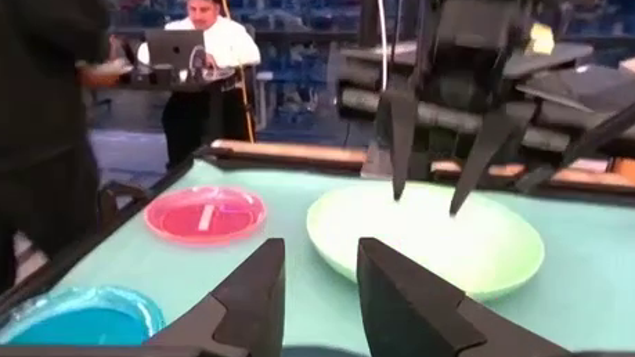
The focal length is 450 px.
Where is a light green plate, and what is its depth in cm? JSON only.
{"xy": [477, 248], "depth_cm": 51.3}
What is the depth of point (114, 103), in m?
3.600
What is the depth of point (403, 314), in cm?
7.6
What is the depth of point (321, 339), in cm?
38.2
